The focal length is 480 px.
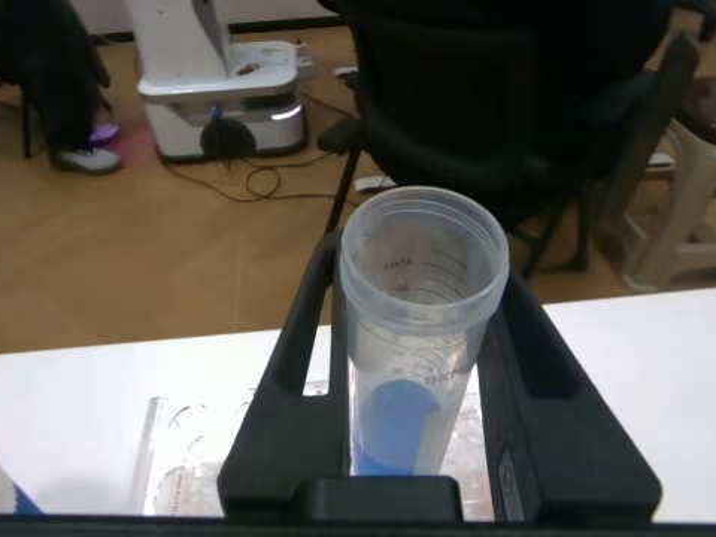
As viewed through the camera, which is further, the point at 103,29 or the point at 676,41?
the point at 103,29

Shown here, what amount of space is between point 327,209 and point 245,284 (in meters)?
0.406

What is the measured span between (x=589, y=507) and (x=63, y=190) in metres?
2.059

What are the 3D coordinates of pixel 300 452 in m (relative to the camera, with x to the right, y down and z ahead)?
(-0.009, 0.030, 0.080)

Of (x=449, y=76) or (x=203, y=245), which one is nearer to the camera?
(x=449, y=76)

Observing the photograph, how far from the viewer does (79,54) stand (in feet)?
5.906

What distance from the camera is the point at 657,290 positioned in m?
1.295

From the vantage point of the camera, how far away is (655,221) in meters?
1.248

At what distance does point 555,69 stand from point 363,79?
434 mm

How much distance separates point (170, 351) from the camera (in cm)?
39.3

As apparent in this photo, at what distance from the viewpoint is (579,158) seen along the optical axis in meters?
0.858

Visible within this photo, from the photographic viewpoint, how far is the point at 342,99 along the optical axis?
223.4 cm

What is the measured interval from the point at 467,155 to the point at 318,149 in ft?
3.584

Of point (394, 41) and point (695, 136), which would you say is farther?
point (695, 136)

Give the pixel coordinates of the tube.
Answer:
(394,425)

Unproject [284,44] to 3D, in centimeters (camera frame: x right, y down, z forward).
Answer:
(-29.6, -90.2, 192.7)

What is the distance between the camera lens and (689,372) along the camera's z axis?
1.192 feet

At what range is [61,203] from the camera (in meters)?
1.713
